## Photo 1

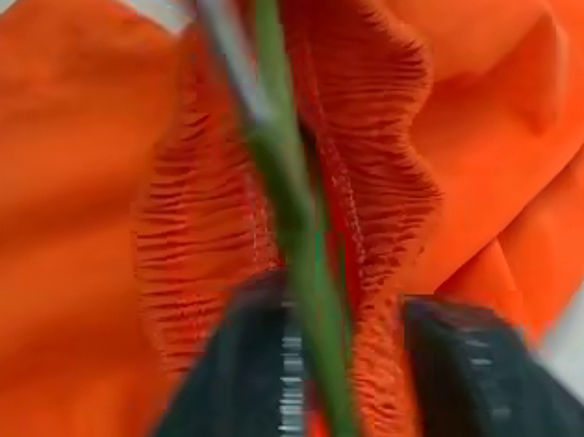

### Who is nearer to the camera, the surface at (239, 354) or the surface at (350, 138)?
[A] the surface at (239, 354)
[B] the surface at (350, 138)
A

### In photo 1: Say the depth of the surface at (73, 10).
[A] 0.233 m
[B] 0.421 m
A

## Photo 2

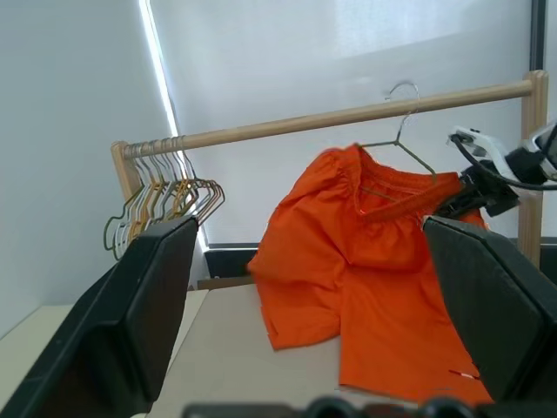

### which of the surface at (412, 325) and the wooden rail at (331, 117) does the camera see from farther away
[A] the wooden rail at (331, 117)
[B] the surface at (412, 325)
A

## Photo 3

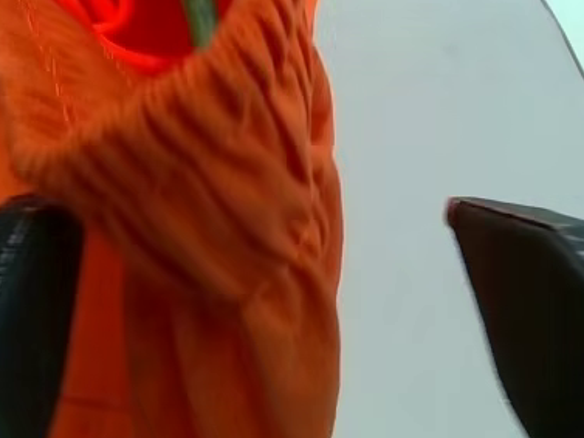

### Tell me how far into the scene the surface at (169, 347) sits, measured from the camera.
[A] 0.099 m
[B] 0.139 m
A

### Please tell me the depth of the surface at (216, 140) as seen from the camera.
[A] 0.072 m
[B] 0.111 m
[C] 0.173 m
A

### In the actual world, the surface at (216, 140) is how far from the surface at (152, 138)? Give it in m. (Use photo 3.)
0.007 m

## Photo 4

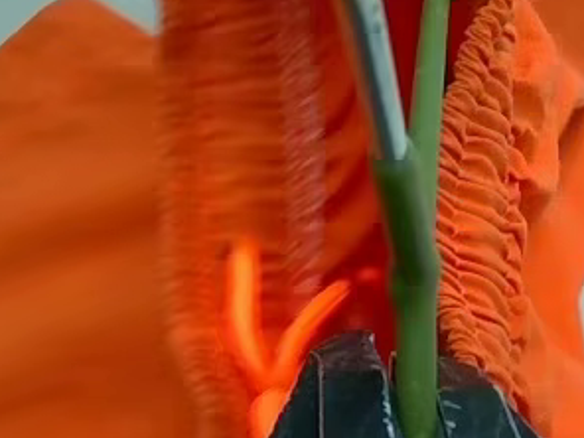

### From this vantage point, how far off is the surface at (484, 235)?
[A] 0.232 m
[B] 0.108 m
B

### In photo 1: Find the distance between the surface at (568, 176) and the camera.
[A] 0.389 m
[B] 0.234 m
B

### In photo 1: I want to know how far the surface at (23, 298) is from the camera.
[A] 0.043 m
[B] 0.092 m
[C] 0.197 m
C

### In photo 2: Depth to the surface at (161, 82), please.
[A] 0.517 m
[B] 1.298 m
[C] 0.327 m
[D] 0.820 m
B

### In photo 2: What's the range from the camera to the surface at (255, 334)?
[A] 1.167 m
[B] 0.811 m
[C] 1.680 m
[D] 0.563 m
D

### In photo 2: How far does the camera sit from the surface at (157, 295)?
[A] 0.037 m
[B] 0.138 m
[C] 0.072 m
C

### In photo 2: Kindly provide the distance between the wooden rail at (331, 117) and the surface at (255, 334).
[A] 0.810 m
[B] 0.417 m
B

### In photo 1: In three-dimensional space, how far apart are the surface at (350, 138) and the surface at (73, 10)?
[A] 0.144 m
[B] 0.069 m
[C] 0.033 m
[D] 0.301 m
A

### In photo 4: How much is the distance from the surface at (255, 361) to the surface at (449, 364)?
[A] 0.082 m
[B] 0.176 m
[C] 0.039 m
C

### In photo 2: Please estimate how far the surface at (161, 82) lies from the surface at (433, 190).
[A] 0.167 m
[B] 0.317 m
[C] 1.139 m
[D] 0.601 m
C

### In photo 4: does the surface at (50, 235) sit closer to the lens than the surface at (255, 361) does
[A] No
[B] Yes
A

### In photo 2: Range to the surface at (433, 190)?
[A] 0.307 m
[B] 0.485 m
B

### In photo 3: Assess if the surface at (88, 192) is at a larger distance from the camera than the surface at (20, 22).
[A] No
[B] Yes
A

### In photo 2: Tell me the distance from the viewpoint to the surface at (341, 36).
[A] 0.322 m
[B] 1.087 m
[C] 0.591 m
B

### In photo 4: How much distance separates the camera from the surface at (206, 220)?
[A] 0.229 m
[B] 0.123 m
B

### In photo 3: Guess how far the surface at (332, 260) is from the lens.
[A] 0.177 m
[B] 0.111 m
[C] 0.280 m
B

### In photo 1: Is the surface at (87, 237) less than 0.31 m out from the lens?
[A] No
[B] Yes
B

